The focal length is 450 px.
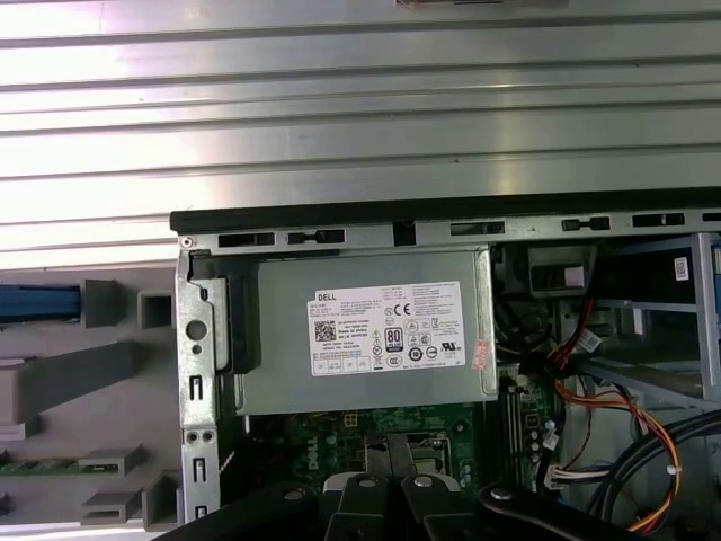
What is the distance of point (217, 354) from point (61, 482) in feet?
0.897

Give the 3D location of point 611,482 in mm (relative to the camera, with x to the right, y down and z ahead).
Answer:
(172, 142, 303)

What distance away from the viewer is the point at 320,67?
388 millimetres

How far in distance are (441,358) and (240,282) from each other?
0.345 feet

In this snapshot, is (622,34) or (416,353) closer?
(416,353)

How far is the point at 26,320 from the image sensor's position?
11.18 inches

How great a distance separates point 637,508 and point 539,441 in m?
0.115

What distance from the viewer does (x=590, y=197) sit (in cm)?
21.5

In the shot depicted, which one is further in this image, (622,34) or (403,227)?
(622,34)

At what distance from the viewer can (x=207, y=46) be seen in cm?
38.6

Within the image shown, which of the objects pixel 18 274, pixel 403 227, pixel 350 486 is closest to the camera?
pixel 350 486

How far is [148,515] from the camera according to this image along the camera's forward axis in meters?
0.326

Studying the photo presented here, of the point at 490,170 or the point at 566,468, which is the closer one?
the point at 566,468

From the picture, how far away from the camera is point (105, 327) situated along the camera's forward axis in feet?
1.210

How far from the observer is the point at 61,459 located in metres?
0.361

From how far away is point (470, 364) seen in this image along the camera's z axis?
223 millimetres

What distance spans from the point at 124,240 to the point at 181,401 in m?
0.229

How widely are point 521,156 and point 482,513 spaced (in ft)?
1.150

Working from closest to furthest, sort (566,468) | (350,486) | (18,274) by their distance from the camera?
(350,486), (566,468), (18,274)

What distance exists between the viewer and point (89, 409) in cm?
36.6

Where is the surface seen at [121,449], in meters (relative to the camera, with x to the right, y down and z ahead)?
(-0.196, 0.142, 0.361)

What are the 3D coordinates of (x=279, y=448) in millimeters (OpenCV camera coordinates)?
(-65, 138, 356)

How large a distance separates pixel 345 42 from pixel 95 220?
10.47 inches
